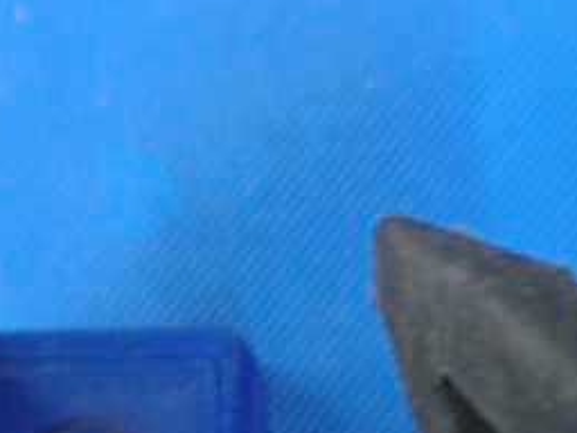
Prompt: Of the spot at (573, 231) and the spot at (89, 413), is the latter farther from the camera?
(A) Yes (B) No
Response: B

Prompt: What's the depth of the spot at (219, 16) in this frame?
(A) 8.2 inches (B) 11.6 inches
Response: A

Prompt: Tell me the distance between the camera and the spot at (64, 206).
(A) 8.1 inches (B) 13.8 inches
Response: A

Prompt: Work out how far the spot at (80, 431) is from the camera's viewpoint.
(A) 6.1 inches (B) 3.2 inches
Response: A

Prompt: What's the range from the camera to the spot at (267, 294)?
(A) 4.6 inches (B) 8.0 inches
Response: B

Prompt: Camera distance of the spot at (456, 425)?
(A) 5.3 inches (B) 2.5 inches (C) 1.2 inches (D) 11.1 inches
Response: A

Prompt: How far is the spot at (267, 294) to the spot at (64, 206)?
(A) 1.8 inches (B) 3.7 inches (C) 1.2 inches (D) 2.6 inches
Response: C

